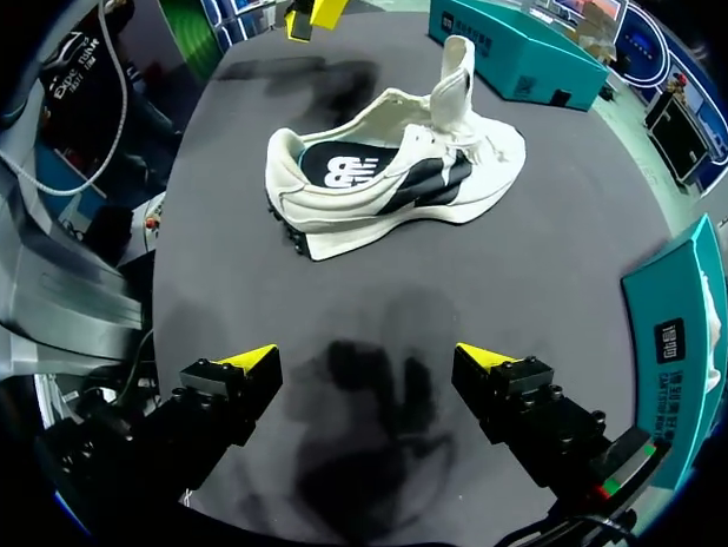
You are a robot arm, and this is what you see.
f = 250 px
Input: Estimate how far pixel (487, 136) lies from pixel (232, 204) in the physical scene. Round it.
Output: 0.30 metres.
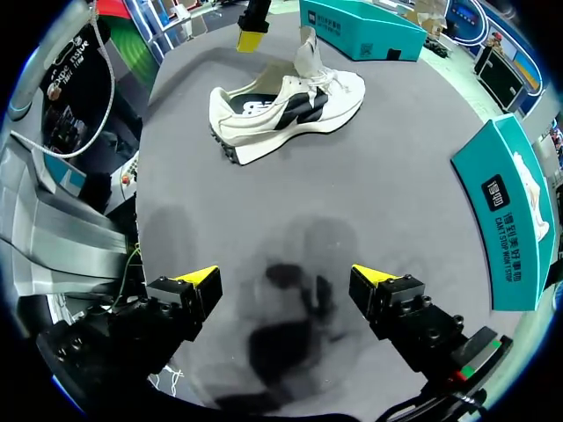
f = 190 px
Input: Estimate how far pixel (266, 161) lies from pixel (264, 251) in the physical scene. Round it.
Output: 0.14 metres.
